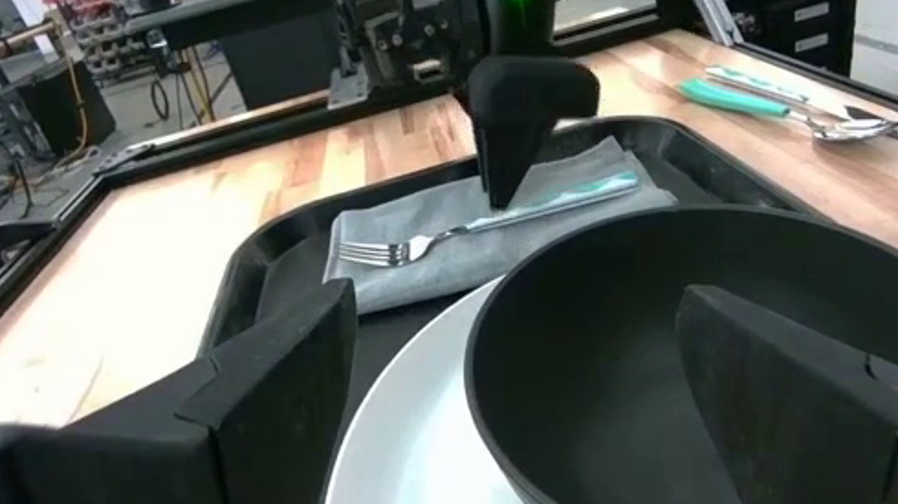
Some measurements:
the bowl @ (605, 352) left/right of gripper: Right
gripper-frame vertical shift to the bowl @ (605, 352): 9.0cm down
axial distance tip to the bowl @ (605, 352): 11.6cm
